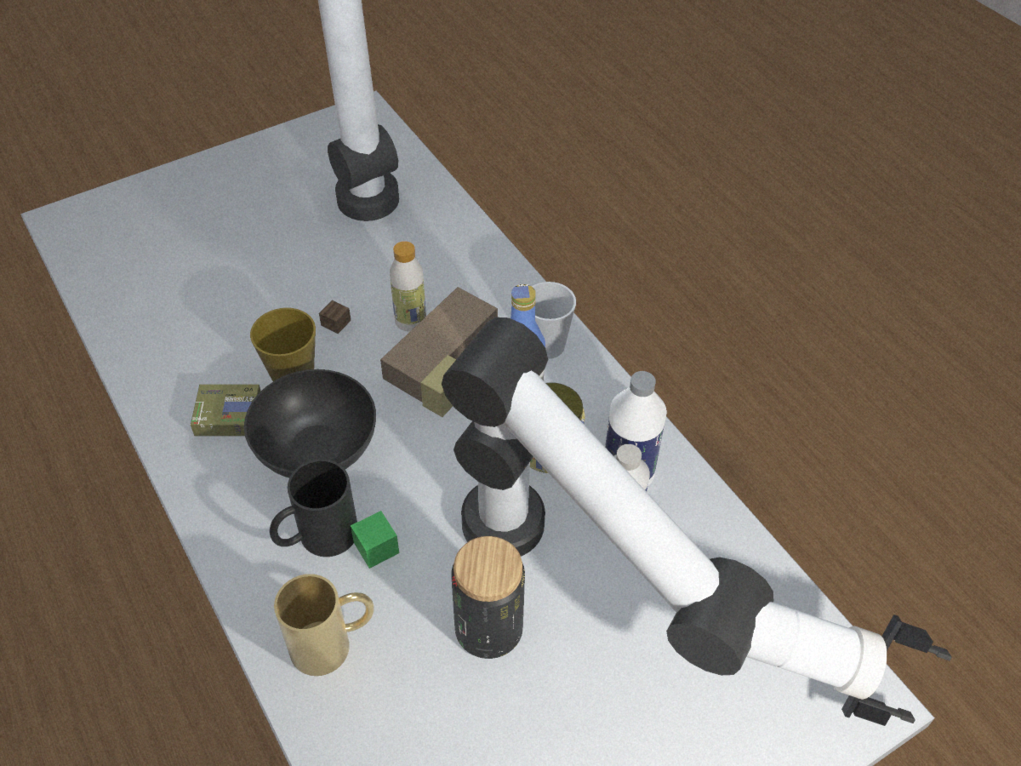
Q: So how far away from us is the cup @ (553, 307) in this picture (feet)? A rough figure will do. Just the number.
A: 5
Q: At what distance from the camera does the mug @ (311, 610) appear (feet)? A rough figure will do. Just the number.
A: 4
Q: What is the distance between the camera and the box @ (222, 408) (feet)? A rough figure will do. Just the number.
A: 5
